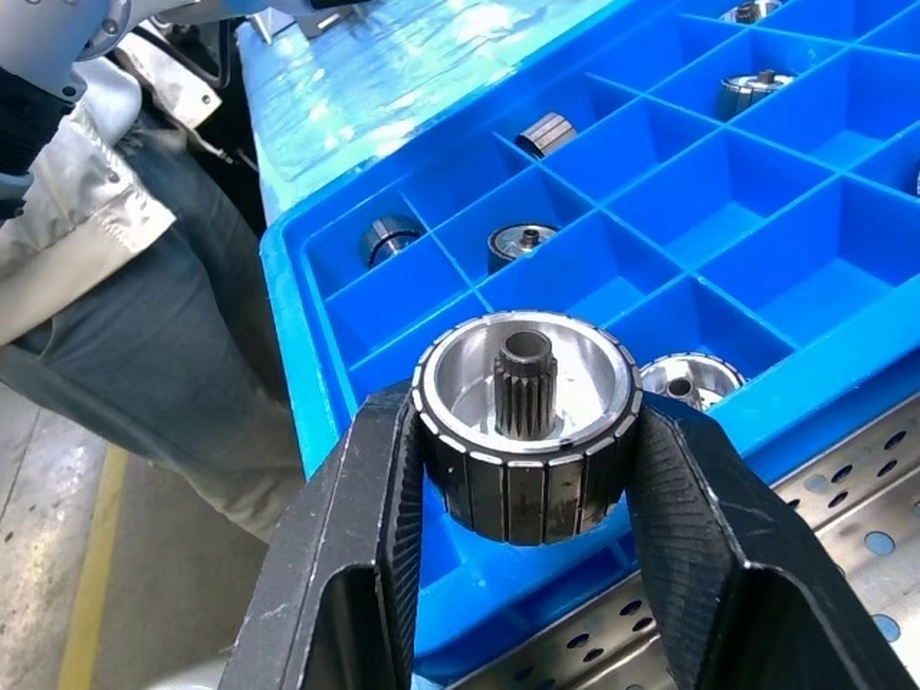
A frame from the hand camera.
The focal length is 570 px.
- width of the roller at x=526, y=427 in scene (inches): 1.3
